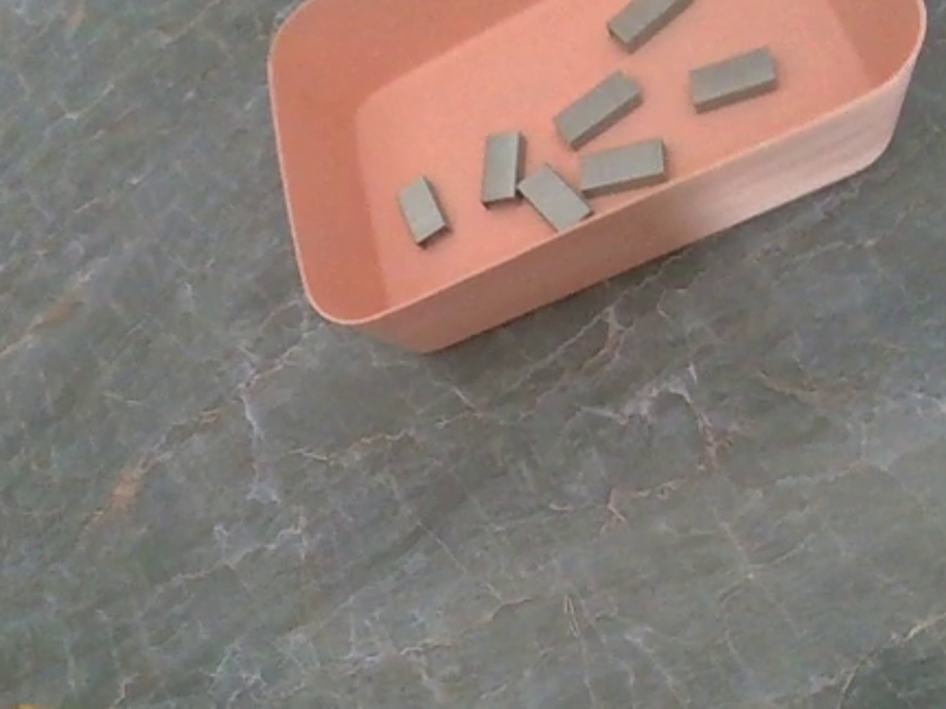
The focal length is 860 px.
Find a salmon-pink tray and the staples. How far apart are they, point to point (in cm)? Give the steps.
Salmon-pink tray: at (445, 318), depth ≈ 25.8 cm
Staples: at (596, 108), depth ≈ 27.9 cm
Gap across the image ≈ 8.6 cm
Depth gap = 27.9 - 25.8 = 2.1 cm
Straight-line distance = sqrt(gap across the image^2 + depth gap^2) = sqrt(8.6^2 + 2.1^2) = 8.9 cm
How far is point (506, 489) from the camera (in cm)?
26.3
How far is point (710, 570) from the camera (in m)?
0.232
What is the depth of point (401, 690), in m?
0.258
